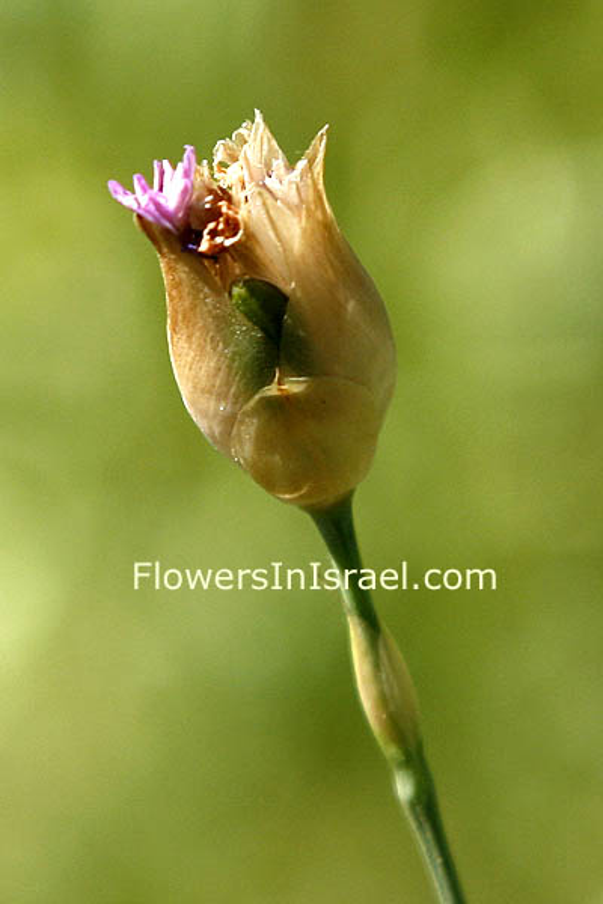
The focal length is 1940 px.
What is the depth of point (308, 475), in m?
0.077
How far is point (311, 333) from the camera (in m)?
0.074
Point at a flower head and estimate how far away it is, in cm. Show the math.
Pixel: (270, 315)
Endpoints: (216, 146), (333, 499)
Apparent size = sqrt((333 - 216)^2 + (499 - 146)^2) = 372 px
Physical size ≈ 1.4 cm
Distance from the camera = focal length * physical size / apparent size = 1940 * 1.4 / 372 = 7.3 cm
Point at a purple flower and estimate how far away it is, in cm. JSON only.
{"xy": [162, 192], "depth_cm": 7.7}
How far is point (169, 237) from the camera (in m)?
0.076
